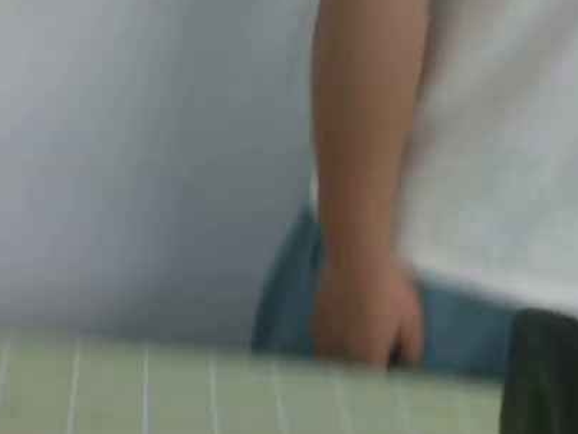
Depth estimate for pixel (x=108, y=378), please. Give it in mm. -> 612 mm
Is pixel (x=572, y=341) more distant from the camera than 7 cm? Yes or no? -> yes
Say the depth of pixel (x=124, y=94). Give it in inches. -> 32.0 in
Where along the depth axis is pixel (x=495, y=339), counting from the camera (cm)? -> 74.6 cm
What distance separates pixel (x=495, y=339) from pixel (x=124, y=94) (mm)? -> 399 mm
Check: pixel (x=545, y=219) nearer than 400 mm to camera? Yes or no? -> no
